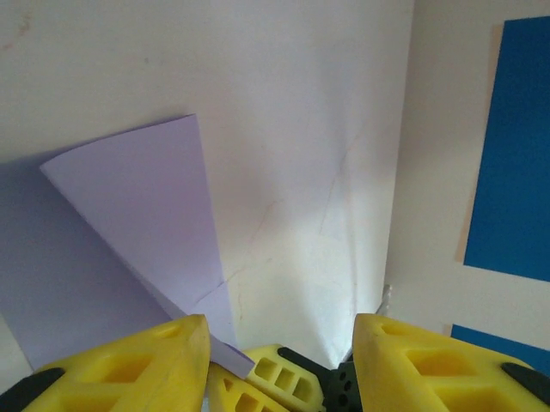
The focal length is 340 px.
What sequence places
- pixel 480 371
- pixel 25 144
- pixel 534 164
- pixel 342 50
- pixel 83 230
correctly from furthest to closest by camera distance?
pixel 534 164
pixel 342 50
pixel 83 230
pixel 25 144
pixel 480 371

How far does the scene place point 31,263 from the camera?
0.370 feet

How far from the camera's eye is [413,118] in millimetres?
609

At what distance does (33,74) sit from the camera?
4.15 inches

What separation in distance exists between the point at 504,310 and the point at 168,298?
0.66 m

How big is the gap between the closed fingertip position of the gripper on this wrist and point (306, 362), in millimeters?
116

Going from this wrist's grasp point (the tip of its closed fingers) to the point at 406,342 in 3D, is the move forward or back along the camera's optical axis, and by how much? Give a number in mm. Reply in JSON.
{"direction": "back", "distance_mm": 21}

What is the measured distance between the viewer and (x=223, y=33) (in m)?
0.17

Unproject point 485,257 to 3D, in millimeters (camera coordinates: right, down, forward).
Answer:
(377, 94, 602)

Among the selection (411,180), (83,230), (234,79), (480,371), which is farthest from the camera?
(411,180)

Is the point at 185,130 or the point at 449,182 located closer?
the point at 185,130

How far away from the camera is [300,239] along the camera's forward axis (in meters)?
0.29

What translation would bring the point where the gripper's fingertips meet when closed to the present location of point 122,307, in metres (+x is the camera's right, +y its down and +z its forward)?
(-0.068, 0.010, 0.053)

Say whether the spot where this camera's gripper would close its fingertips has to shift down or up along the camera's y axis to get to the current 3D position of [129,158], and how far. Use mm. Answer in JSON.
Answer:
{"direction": "up", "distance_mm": 54}

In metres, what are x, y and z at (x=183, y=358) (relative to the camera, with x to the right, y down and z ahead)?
(-0.020, 0.033, 0.072)

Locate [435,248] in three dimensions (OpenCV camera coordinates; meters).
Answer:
(0.305, 0.082, 0.642)

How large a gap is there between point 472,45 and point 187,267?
1.953 feet

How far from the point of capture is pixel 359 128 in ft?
1.26

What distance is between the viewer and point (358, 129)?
385mm

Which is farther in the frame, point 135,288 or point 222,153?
point 222,153

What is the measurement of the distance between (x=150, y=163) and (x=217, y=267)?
78 millimetres

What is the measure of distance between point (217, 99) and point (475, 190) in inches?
22.00

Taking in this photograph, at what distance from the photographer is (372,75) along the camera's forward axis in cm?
40.0

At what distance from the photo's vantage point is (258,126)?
214mm

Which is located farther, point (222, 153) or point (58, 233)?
point (222, 153)

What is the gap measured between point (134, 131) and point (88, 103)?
2.1cm

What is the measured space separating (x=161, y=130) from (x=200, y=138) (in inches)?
1.00
